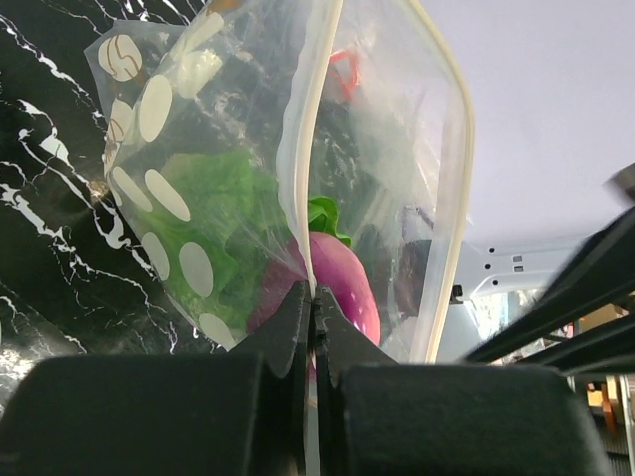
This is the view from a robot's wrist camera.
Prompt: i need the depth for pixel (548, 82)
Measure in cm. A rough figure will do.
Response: I'd say 55 centimeters.

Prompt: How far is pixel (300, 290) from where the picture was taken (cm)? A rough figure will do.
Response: It's 13 centimeters away.

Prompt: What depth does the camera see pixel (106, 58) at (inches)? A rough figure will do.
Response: The depth is 13 inches.

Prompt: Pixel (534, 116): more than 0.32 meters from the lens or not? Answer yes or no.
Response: yes

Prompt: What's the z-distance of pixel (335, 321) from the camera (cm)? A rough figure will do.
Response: Depth: 10 centimeters.

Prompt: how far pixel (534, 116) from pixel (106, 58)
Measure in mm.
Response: Straight line: 567 millimeters.

